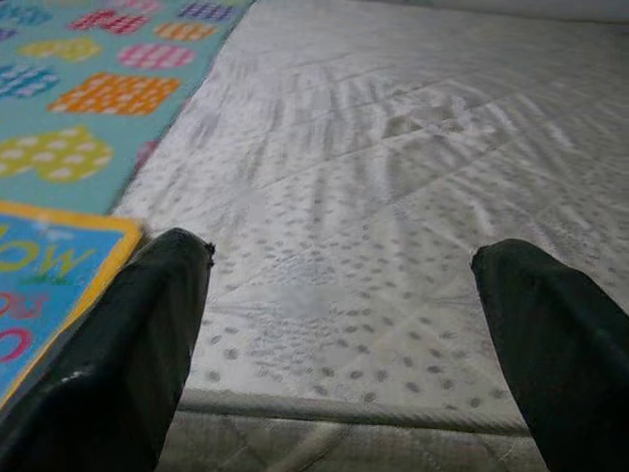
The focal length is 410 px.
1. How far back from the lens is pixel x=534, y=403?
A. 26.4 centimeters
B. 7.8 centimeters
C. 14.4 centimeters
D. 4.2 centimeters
B. 7.8 centimeters
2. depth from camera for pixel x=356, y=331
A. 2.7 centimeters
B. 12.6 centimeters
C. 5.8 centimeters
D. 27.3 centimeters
D. 27.3 centimeters
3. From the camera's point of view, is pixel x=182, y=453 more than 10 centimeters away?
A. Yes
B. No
A. Yes
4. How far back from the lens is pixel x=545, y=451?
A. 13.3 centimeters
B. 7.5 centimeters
B. 7.5 centimeters
